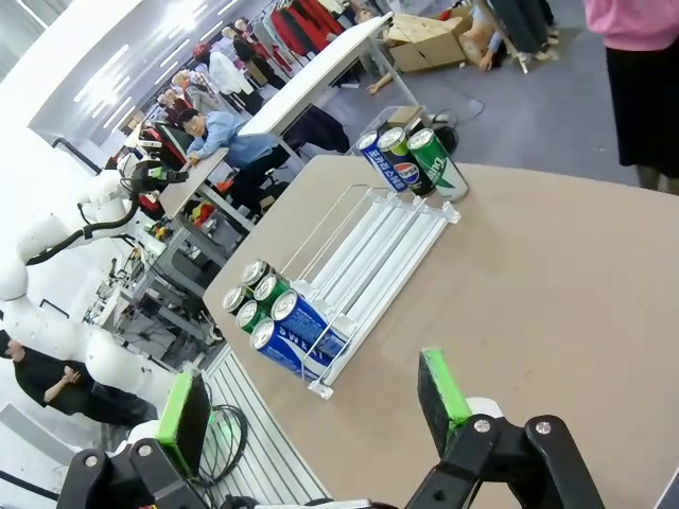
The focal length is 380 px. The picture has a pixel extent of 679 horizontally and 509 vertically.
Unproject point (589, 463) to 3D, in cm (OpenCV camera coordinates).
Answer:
(25.5, 20.4, 29.5)

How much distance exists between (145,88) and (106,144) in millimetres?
947

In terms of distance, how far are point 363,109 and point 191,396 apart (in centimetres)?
406.5

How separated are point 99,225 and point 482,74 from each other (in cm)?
284.7

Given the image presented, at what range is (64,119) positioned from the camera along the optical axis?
3835 millimetres

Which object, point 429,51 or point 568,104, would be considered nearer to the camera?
point 568,104

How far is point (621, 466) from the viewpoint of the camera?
26.9cm

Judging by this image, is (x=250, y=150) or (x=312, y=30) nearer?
(x=250, y=150)

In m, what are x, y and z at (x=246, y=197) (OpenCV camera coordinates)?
(-0.785, -0.560, 3.114)

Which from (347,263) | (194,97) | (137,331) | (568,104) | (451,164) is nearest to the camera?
(451,164)

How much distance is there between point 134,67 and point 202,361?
3.972m

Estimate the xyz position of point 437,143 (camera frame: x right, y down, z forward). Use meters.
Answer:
(0.159, -0.198, 0.594)

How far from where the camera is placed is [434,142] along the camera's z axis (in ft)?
1.936

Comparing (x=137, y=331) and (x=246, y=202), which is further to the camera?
(x=137, y=331)

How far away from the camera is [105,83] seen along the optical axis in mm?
3944

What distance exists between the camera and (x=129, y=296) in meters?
2.765

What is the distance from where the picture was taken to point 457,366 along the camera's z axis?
0.476 m

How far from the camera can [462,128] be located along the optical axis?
238.2 cm

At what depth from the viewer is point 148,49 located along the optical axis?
4114mm

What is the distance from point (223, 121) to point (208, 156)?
305mm

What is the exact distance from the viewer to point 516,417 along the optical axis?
0.382 m

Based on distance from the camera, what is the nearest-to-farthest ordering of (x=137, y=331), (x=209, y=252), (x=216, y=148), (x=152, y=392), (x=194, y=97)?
(x=152, y=392), (x=216, y=148), (x=209, y=252), (x=137, y=331), (x=194, y=97)

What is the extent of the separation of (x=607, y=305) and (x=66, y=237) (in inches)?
45.27
